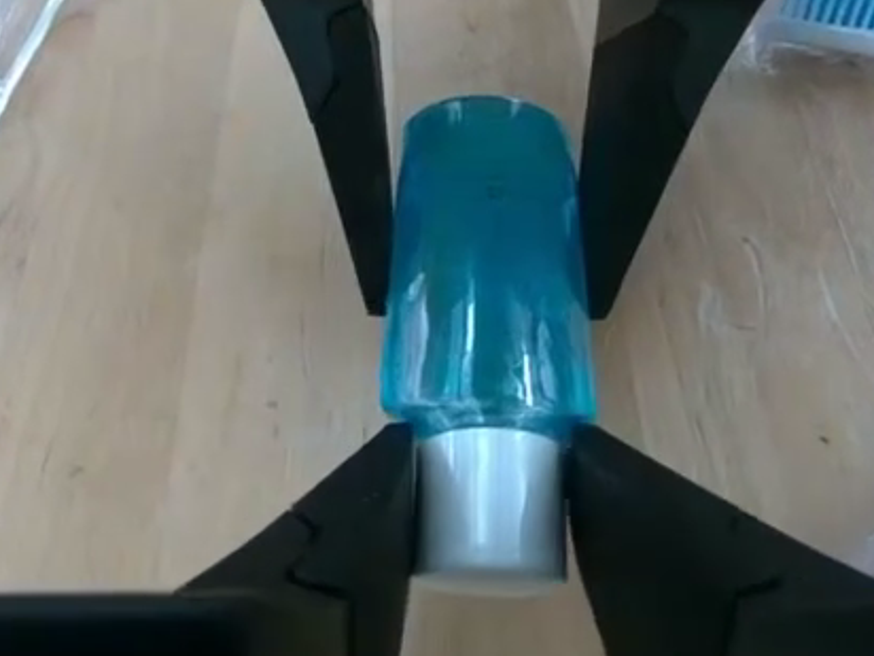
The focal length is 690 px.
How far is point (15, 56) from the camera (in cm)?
20.7
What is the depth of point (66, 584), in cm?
13.1
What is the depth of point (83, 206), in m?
0.175
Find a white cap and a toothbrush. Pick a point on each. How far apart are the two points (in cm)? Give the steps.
White cap: at (491, 502), depth ≈ 9.0 cm
Toothbrush: at (845, 13), depth ≈ 15.0 cm
Difference across the image ≈ 12.5 cm
Depth difference = 15.0 − 9.0 = 6.0 cm
Distance = √(difference across the image² + depth difference²) = √(12.5² + 6.0²) = 13.9 cm
